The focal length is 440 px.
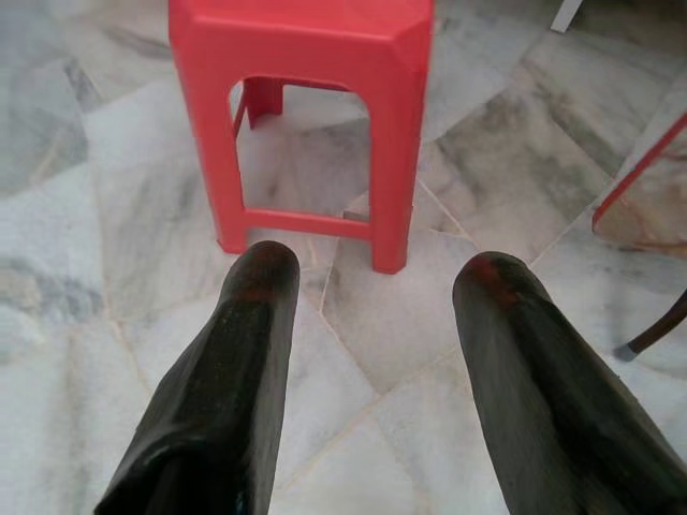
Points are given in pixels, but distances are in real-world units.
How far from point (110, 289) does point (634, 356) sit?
910 millimetres

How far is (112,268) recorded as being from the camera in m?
0.78

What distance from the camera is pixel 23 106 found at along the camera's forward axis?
3.073 ft

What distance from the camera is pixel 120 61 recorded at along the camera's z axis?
0.99m

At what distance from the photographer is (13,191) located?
850 mm

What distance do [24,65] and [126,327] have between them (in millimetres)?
713

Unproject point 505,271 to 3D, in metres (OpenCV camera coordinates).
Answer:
(0.033, 0.003, 0.088)

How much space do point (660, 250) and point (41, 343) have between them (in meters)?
0.93

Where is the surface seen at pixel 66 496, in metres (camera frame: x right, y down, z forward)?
(-0.399, 0.342, 0.622)

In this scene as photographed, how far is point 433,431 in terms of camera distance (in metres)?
0.67

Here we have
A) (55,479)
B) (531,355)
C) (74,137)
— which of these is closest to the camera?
(531,355)

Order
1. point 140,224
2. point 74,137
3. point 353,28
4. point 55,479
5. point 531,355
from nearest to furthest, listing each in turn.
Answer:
point 531,355 → point 353,28 → point 55,479 → point 140,224 → point 74,137

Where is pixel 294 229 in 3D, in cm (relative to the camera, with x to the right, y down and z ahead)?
(-7.9, -4.7, 69.5)

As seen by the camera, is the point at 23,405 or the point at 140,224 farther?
the point at 140,224

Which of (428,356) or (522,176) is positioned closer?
(428,356)

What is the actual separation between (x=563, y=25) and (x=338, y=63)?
2.993 ft

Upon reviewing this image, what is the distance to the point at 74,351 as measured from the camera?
711 mm

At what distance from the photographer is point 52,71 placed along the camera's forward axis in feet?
3.21

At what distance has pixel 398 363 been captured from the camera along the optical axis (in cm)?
71.4

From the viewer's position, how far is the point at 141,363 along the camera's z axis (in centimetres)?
70.4

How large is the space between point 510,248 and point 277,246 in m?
0.79

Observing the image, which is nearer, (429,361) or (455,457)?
(455,457)

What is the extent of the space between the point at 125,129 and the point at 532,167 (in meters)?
0.86
